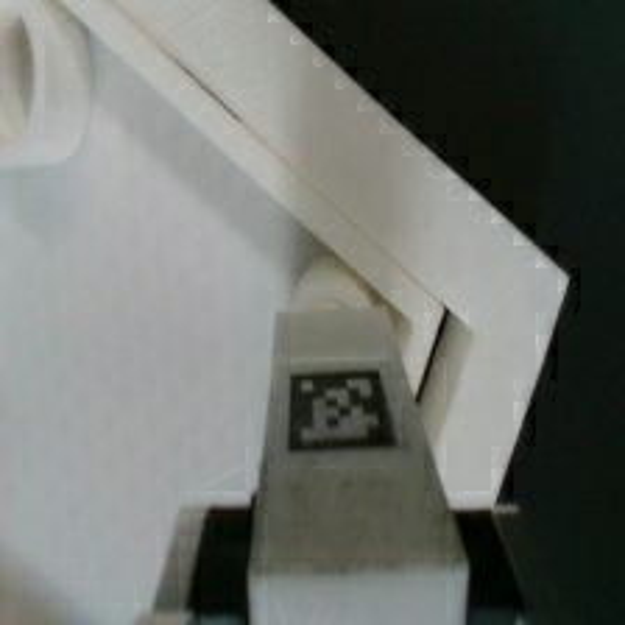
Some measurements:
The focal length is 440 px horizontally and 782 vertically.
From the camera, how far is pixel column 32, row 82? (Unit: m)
0.150 metres
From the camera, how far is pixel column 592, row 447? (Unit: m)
0.155 metres
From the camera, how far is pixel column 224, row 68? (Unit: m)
0.126 metres
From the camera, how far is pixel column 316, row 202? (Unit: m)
0.128 metres
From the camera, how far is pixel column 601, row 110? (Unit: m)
0.144 metres
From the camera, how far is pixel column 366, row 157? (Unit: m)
0.126 metres
